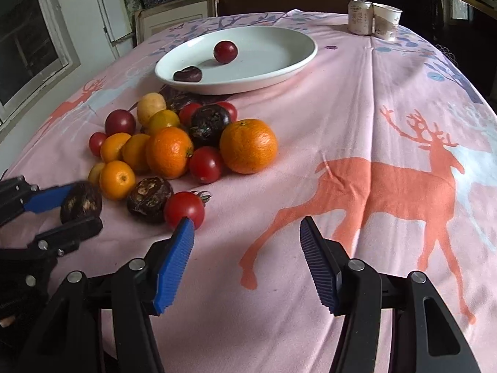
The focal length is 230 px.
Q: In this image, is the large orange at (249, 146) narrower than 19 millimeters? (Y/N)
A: N.
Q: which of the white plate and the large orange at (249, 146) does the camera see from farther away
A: The white plate.
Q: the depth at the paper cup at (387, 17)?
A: 361 millimeters.
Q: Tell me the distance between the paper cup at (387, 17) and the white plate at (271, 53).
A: 315 millimeters.
